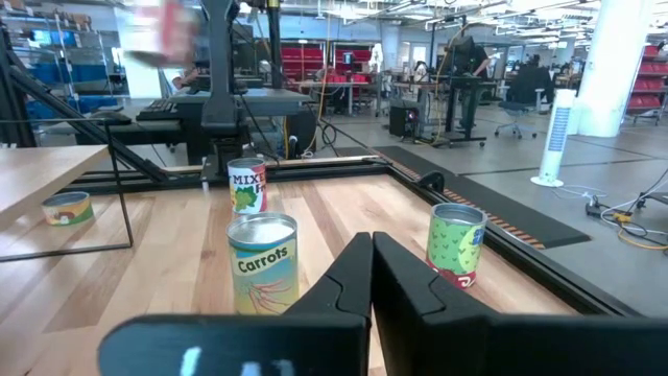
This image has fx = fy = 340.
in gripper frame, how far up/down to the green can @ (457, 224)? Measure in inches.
Down by 4.3 in.

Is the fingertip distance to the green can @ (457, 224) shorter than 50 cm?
Yes.

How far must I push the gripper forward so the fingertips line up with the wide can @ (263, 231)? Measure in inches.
Around 7.6 in.

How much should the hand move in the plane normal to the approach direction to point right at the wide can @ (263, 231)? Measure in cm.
Left by 8.1 cm and down by 9.3 cm.

